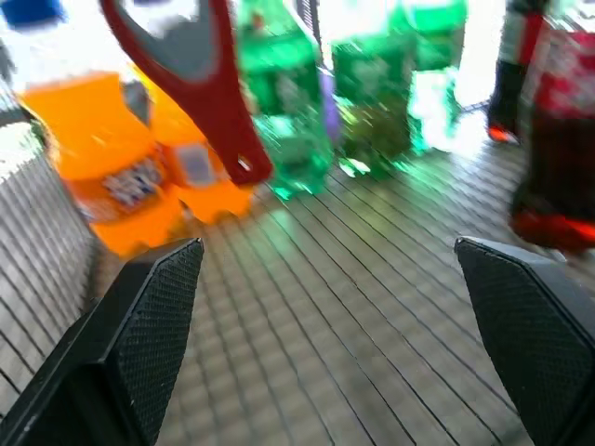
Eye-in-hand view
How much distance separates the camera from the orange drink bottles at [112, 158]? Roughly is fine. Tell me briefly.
About 22 centimetres from the camera.
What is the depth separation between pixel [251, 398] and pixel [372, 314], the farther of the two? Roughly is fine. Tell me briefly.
It's 3 centimetres deeper.
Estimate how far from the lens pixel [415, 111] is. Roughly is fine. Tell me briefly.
Pixel [415, 111] sits about 30 centimetres away.
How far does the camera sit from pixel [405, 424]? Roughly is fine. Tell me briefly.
Roughly 14 centimetres from the viewpoint.
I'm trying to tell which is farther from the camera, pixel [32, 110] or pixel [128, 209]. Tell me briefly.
Pixel [128, 209].
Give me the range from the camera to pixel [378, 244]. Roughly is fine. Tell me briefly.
It's roughly 23 centimetres from the lens.
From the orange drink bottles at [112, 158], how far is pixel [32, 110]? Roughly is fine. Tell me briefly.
5 centimetres or so.
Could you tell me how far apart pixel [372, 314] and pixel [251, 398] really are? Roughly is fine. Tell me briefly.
~7 centimetres
